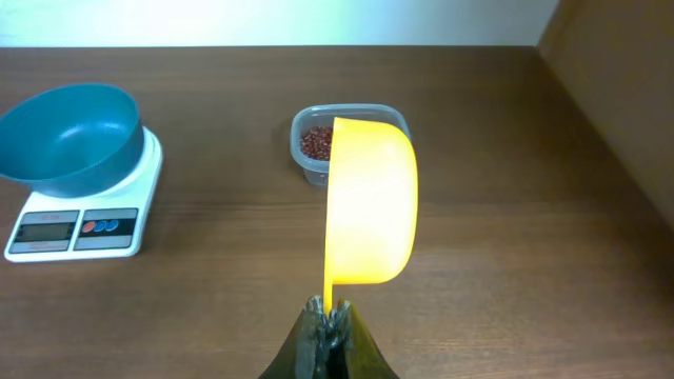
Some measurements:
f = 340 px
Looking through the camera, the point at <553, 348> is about 37.7 centimetres away.
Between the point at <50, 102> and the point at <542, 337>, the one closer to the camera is the point at <542, 337>.
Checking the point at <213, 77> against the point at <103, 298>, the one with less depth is the point at <103, 298>.
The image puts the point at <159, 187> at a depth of 49.0 centimetres.
